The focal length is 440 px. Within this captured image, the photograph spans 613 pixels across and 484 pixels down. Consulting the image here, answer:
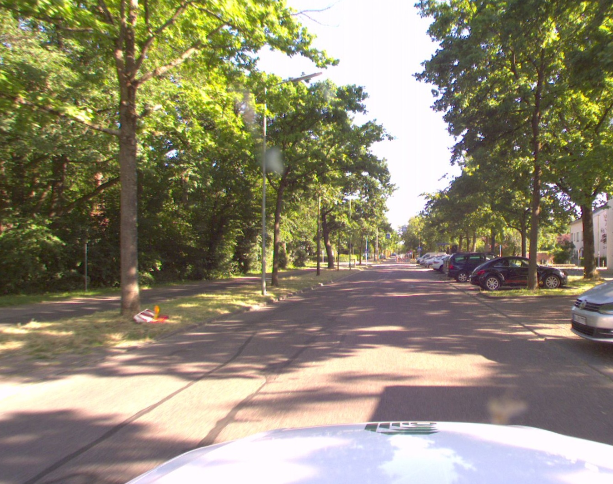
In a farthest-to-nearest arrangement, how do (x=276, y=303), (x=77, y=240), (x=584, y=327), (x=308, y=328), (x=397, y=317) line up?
(x=77, y=240) → (x=276, y=303) → (x=397, y=317) → (x=308, y=328) → (x=584, y=327)

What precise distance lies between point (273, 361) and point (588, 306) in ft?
15.9

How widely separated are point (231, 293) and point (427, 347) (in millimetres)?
12252

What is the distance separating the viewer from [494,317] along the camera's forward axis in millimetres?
10014

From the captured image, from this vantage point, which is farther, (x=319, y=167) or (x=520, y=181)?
(x=319, y=167)

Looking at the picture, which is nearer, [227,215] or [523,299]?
[523,299]

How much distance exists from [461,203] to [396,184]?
25.6 m

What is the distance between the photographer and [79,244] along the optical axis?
22.2 m

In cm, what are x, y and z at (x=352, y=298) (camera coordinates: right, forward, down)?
(187, 1676, 211)

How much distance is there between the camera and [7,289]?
20.6 m

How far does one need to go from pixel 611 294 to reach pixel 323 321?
21.6 ft

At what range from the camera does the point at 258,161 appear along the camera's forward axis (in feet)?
73.2

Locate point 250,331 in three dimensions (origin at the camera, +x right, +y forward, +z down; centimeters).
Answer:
(-110, 992, 192)

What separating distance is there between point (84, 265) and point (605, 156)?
2222 cm

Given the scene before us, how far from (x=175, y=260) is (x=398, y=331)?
2265cm

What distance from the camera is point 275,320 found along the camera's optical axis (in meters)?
11.6

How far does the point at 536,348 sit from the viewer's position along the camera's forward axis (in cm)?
651

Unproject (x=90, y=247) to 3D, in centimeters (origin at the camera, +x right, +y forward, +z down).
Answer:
(-918, 2189, 28)

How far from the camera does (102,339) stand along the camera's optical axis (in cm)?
928

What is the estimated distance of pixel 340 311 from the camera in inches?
501

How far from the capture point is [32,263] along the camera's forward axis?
2027 cm

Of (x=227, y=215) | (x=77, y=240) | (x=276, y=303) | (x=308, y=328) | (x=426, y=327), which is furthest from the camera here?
(x=227, y=215)
